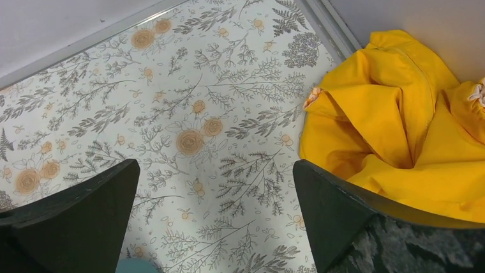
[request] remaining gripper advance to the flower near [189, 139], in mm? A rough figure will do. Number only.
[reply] 168
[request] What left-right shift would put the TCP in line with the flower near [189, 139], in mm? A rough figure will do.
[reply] left 40
